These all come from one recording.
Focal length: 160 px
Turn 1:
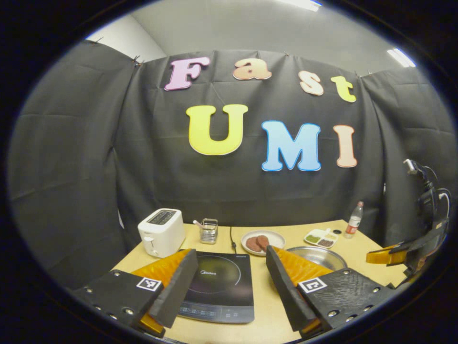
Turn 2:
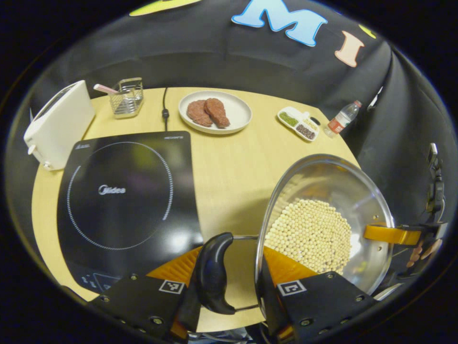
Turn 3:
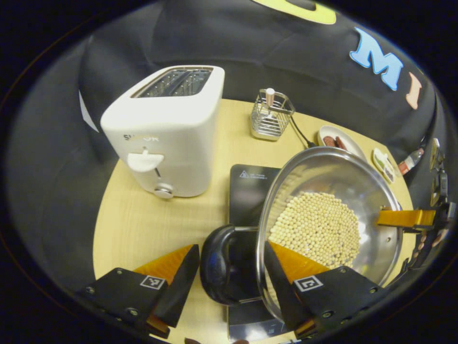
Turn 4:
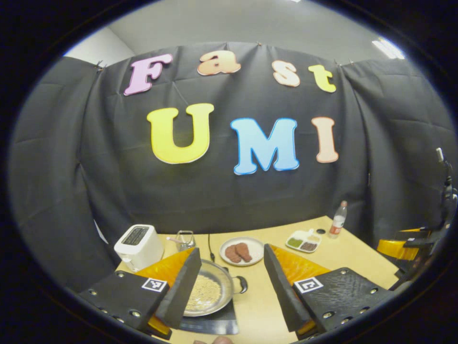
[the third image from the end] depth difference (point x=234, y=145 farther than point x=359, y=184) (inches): 4.0
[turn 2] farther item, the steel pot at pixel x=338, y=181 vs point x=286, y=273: steel pot at pixel x=338, y=181
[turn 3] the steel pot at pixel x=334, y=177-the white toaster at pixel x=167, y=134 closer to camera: white toaster
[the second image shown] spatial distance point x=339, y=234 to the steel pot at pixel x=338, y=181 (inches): 4.1
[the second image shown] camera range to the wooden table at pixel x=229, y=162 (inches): 10.4
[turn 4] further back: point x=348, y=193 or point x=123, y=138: point x=348, y=193
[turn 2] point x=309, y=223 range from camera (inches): 7.3
